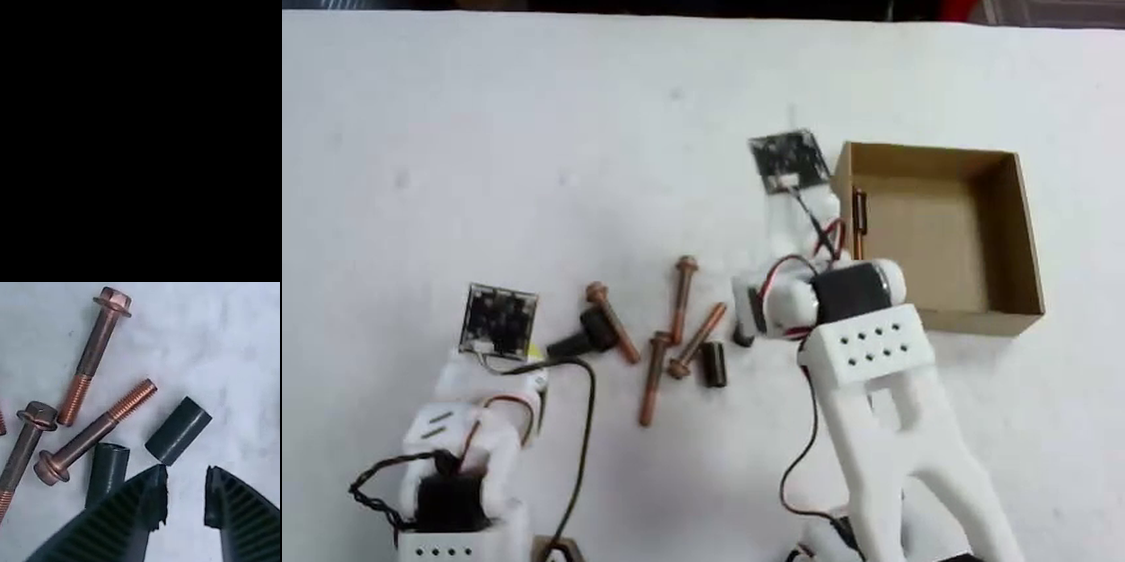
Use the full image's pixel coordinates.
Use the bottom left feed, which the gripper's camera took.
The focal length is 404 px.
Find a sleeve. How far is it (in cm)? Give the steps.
Pixel: (178, 430)
Opposite edges: (155, 458), (200, 406)
Apparent span = √((200 − 155)² + (458 − 406)²) = 69 px
Physical span ≈ 3.6 cm
Depth = focal length × physical span ÷ apparent span = 404 × 3.6 ÷ 69 = 21.1 cm
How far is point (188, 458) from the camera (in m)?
0.223
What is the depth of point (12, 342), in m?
0.228
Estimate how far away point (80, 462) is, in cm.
22.5
